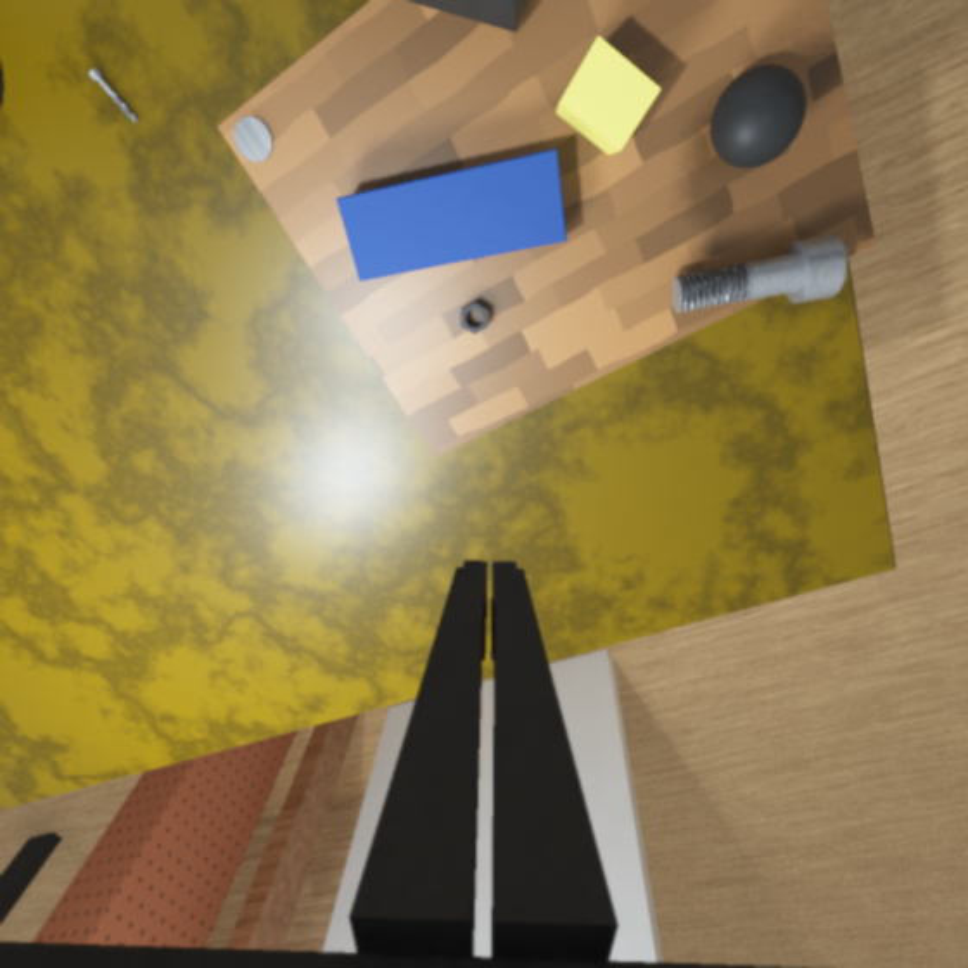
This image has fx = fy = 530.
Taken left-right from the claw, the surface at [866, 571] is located 27.4 cm right.
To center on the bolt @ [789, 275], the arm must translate right.
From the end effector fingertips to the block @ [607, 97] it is 22.3 cm.
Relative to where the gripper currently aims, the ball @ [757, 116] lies 11.4 cm right and 11.4 cm up.
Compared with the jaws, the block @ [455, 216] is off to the left.
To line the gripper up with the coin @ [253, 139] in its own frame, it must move 11.0 cm up.
